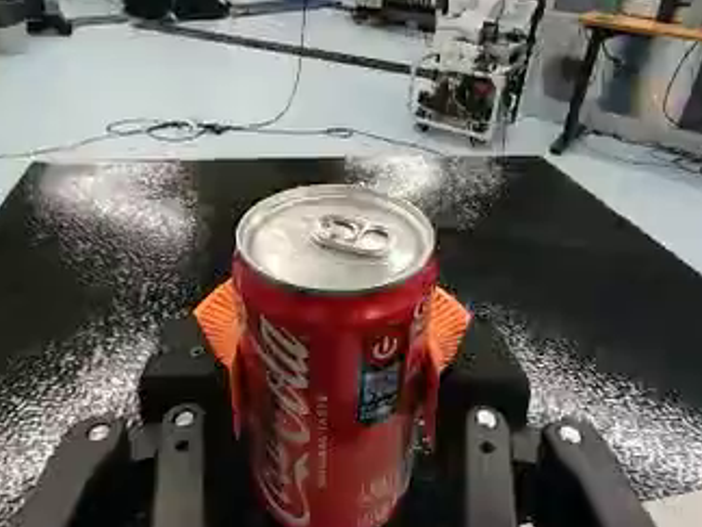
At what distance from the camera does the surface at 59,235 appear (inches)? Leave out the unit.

13.2

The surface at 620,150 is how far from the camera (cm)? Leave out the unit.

302.6

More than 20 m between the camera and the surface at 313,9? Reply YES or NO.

NO

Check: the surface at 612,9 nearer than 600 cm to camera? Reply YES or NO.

YES

